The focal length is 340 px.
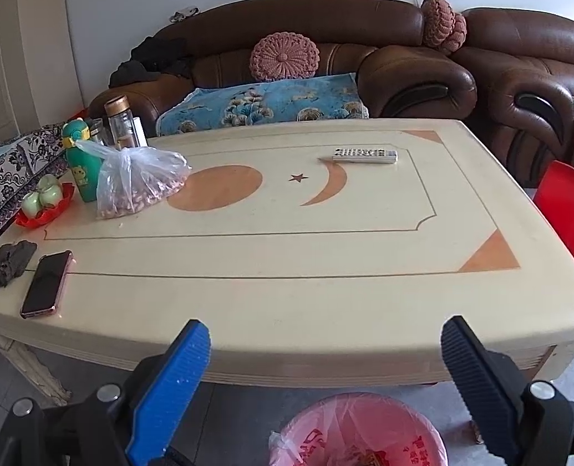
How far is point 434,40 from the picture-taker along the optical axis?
1585mm

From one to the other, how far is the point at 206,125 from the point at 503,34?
1.73 m

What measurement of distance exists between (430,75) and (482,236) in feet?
3.21

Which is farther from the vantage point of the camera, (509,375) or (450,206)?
(450,206)

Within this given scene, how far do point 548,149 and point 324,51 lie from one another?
50.12 inches

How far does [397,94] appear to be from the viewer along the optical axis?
125.2 cm

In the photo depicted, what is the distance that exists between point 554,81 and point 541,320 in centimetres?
138.3

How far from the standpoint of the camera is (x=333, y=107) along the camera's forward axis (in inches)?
51.43

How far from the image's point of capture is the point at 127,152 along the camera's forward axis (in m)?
0.65

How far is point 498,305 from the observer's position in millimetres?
360

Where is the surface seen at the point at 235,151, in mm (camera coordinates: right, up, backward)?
(-134, 207, -851)

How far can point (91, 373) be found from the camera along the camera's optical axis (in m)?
0.88

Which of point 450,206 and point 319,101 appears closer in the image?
point 450,206

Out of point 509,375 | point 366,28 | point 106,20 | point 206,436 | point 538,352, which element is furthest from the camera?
point 106,20

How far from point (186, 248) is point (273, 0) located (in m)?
1.78

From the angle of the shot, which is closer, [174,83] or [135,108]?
[135,108]

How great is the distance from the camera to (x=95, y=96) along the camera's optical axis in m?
2.37

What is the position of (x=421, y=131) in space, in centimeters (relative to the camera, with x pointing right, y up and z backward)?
(36.2, 28.1, -85.0)

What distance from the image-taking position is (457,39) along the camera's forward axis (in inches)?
60.59

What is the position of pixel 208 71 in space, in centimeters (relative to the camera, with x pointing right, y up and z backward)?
(-47.9, 93.9, -180.7)

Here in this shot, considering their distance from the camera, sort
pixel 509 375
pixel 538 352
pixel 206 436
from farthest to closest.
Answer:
1. pixel 206 436
2. pixel 538 352
3. pixel 509 375

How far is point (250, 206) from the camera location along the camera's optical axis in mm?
621

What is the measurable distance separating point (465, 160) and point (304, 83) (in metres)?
1.03
